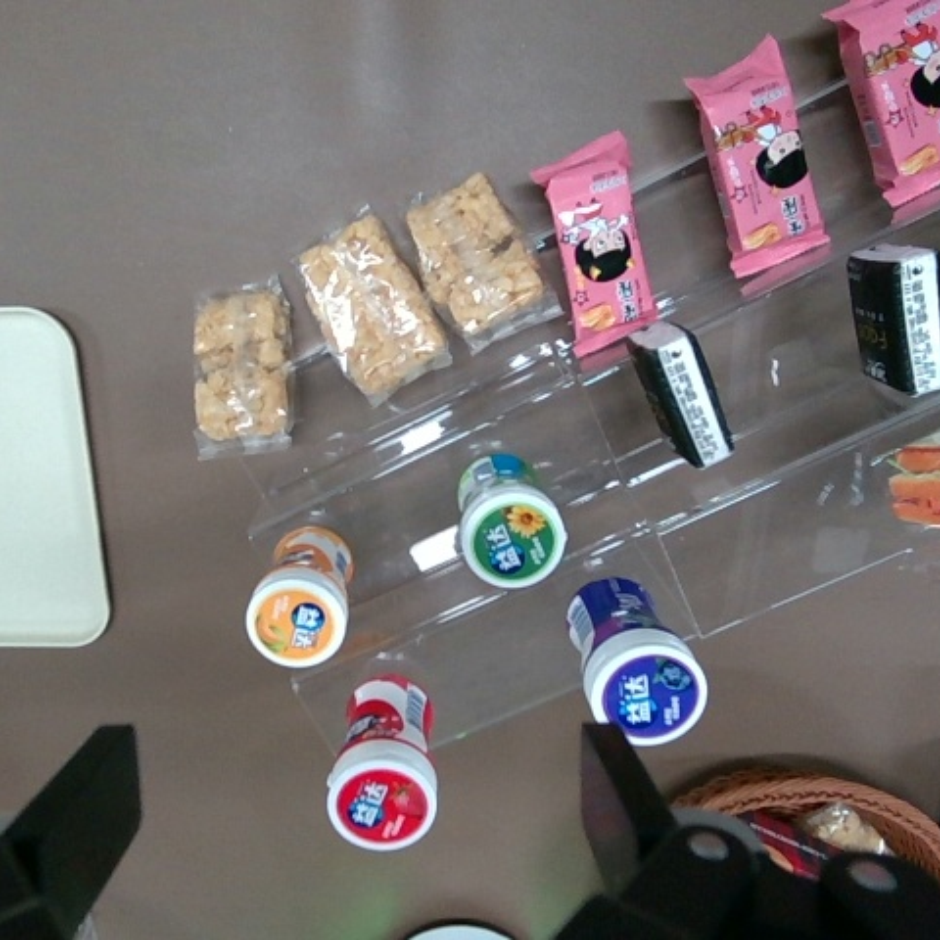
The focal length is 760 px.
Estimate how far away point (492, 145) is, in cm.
49.8
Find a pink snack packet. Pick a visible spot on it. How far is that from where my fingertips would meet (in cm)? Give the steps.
Where the fingertips would meet: at (366, 730), depth ≈ 15.5 cm
Pink snack packet: at (751, 136), depth ≈ 43.2 cm
Forward = object depth - fingertip depth = 43.2 - 15.5 = 27.7 cm
Right of the fingertips ≈ 20.4 cm
Down from the fingertips ≈ -24.7 cm
Total distance = sqrt(forward^2 + right^2 + down^2) = sqrt(27.7^2 + 20.4^2 + (-24.7)^2) = 42.4 cm
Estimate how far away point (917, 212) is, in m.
0.434
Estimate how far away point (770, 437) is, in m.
0.535
